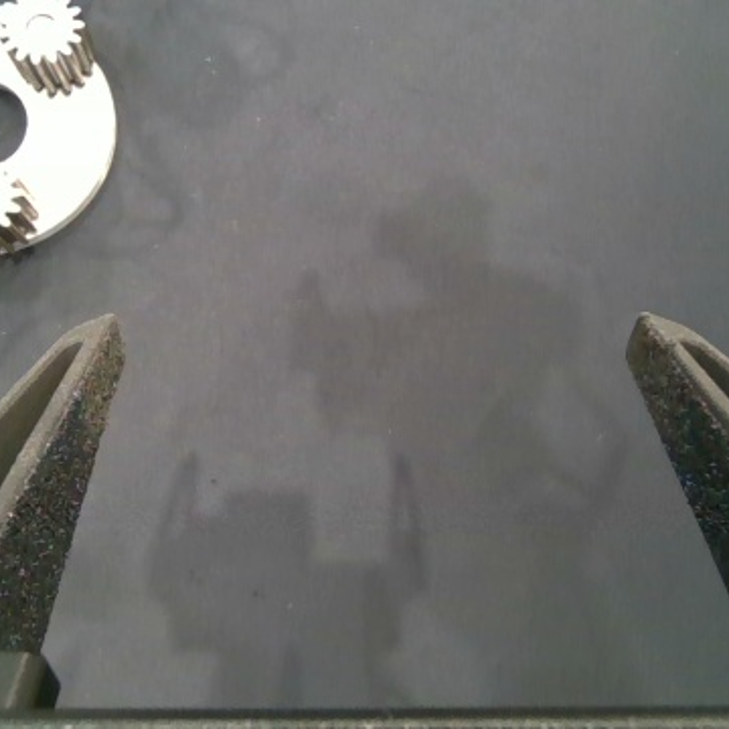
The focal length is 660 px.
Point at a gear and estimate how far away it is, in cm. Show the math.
Position in the image: (43, 33)
Opposite edges: (7, 48), (92, 48)
Apparent span = 92 − 7 = 85 px
Actual span ≈ 4.0 cm
Depth = focal length × actual span ÷ apparent span = 660 × 4.0 ÷ 85 = 31.1 cm
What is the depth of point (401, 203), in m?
0.355
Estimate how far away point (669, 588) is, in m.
0.331
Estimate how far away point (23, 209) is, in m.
0.323
